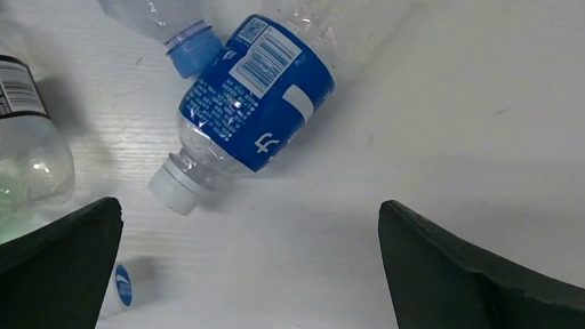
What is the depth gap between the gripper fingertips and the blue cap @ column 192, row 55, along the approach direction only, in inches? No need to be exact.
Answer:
around 5 in
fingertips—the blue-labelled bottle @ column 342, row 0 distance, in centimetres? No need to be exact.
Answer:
around 19 cm
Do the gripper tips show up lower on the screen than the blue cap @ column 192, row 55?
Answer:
yes
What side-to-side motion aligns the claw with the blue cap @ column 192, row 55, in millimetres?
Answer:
38 mm to the left
